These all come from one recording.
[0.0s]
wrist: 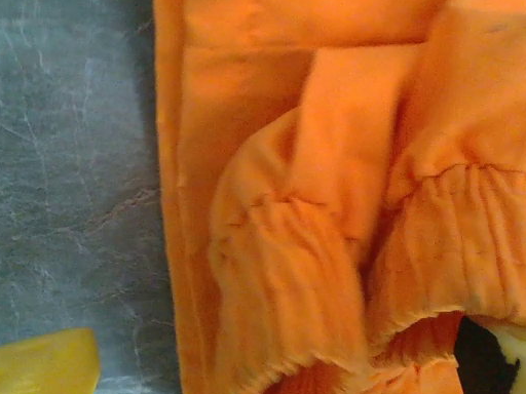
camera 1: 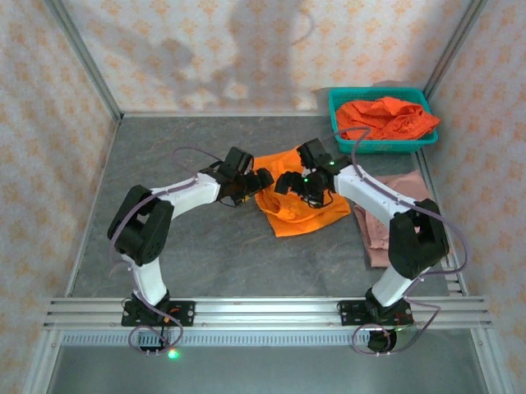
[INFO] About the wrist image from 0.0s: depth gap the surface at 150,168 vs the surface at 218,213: 25 millimeters.
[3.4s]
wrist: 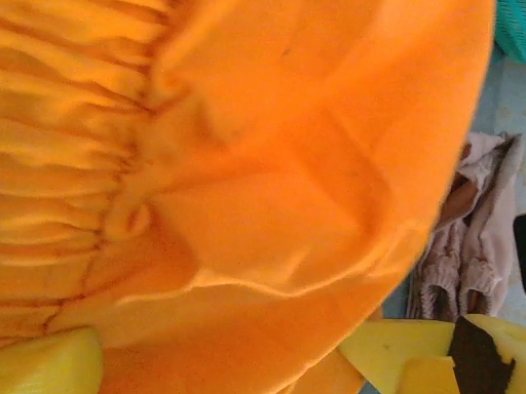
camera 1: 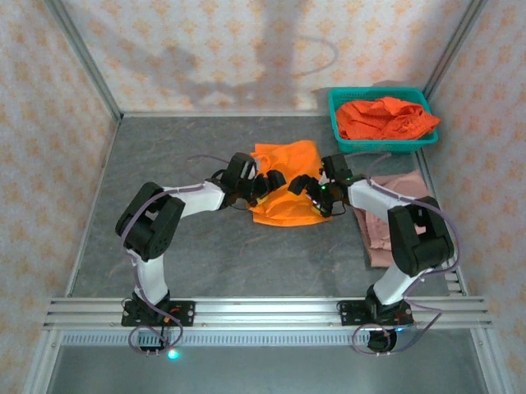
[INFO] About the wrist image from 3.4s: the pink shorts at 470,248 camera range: 338 millimeters.
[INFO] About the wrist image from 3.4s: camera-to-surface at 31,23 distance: 75 millimeters.
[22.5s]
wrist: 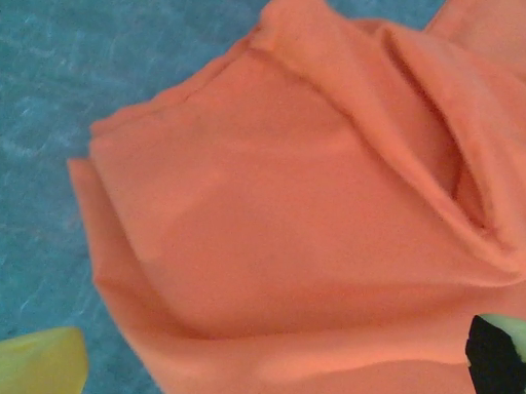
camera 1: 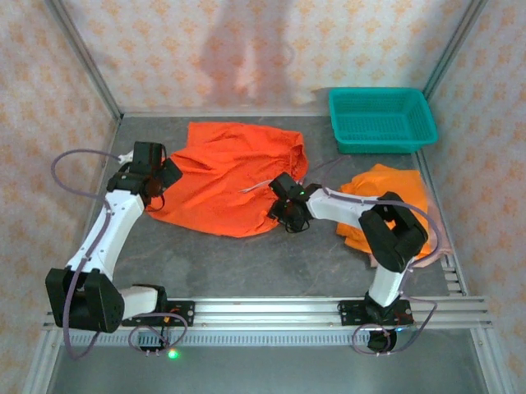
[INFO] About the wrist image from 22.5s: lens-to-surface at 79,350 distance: 95 millimeters.
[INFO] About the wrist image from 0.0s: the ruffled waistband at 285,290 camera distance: 89 millimeters.
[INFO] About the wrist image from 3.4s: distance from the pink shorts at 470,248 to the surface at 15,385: 347 millimeters.
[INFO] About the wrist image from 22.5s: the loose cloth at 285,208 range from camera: 253 millimeters.
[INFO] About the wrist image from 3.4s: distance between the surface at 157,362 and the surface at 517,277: 607 millimeters.
